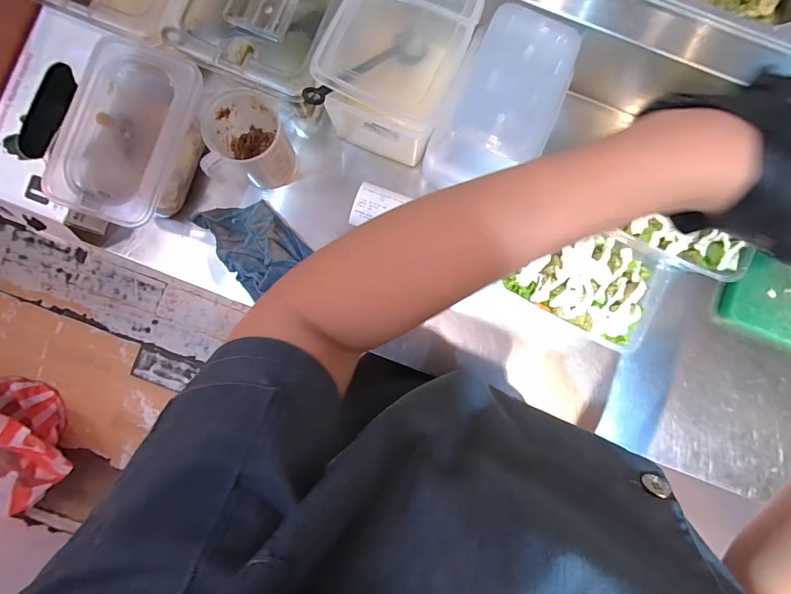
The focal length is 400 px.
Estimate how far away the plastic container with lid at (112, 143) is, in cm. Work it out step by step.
Opposite edges: (154, 47), (90, 216)
Real span ≈ 19.3 cm
Span in pixels = √((154 - 90)² + (216 - 47)²) = 181 px
Depth = focal length × real span / span in pixels = 400 × 19.3 / 181 = 42.7 cm
